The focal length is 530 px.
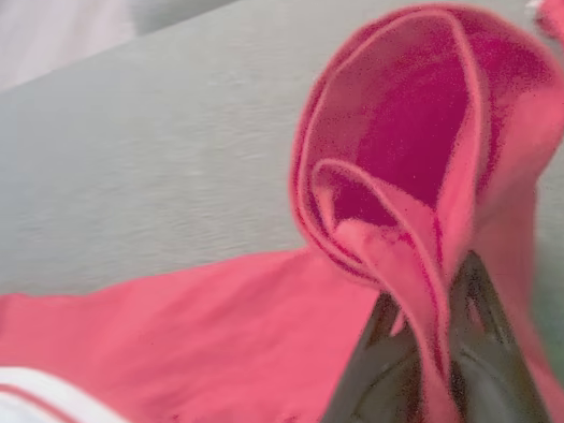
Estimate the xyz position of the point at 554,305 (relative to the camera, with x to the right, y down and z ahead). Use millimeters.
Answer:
(103, 36, 184)

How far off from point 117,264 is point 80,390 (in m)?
0.074

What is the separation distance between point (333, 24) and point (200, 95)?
9.5 centimetres

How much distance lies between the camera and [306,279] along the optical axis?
23.0 centimetres

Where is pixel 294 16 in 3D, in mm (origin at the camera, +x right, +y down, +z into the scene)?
(9, -133, 373)

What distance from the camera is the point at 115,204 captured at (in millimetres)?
332

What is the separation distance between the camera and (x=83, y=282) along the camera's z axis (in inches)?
12.19

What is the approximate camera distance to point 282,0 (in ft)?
1.313

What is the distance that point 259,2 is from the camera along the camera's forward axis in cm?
41.5

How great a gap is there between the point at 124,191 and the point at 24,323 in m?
0.085

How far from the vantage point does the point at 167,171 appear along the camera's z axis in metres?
0.327

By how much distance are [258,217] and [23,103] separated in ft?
0.931

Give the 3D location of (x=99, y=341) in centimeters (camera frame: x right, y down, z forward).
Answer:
(-7.8, 5.8, 26.2)

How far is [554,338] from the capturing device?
0.178m

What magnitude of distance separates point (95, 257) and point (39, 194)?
8.5 centimetres

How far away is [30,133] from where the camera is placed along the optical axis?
0.432 m

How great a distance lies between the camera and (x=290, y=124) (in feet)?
0.988
